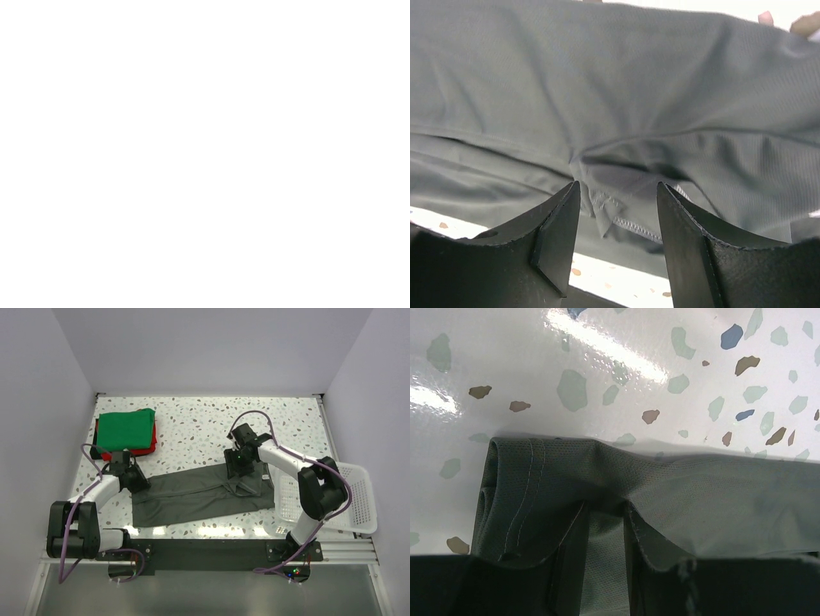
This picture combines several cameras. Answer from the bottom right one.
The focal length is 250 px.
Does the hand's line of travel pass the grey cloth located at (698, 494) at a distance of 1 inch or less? No.
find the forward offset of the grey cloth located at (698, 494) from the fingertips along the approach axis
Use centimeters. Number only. 2.5
